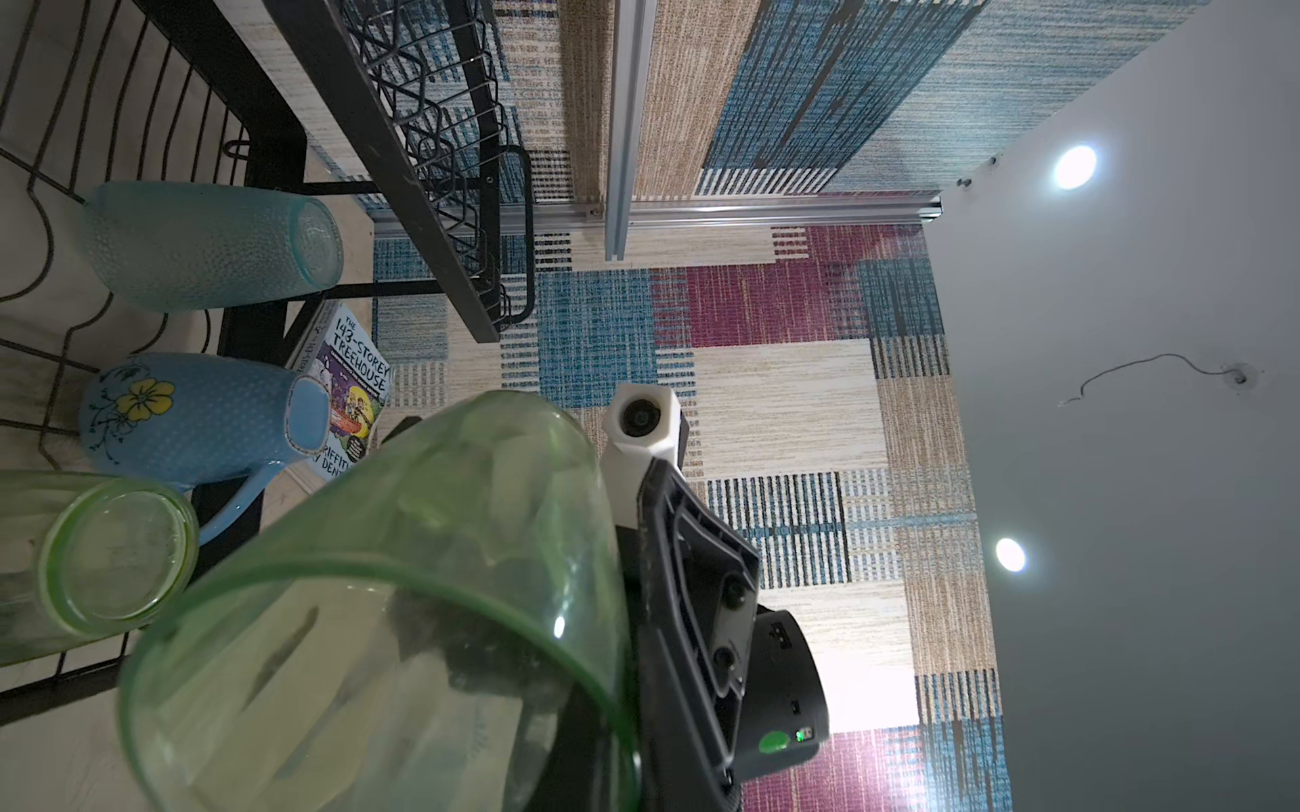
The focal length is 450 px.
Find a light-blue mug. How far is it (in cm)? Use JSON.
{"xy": [203, 413], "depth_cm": 27.3}
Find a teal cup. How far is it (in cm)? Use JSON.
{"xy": [203, 241], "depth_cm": 27.8}
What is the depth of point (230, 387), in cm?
28.2
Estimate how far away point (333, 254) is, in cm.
32.1
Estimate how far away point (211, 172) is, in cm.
38.2
